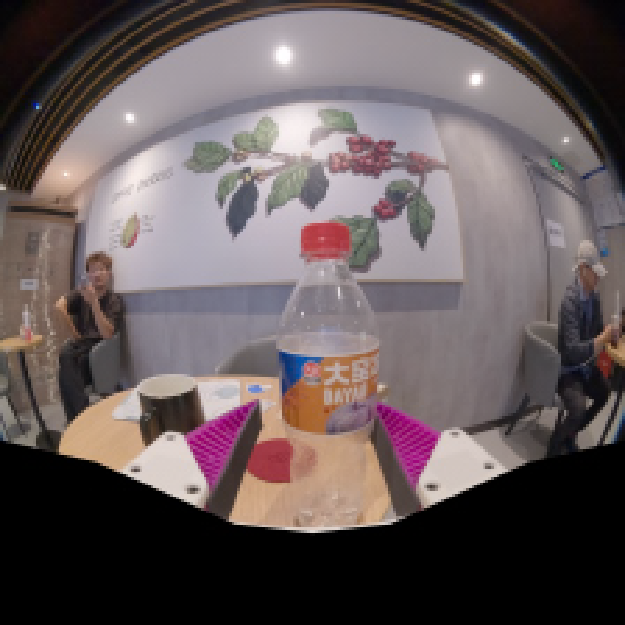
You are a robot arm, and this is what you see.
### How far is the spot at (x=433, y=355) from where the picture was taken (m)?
1.28 metres

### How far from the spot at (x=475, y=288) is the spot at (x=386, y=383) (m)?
0.78 metres

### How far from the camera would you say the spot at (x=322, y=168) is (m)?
1.19 metres

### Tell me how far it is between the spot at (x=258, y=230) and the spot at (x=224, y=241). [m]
0.21 metres

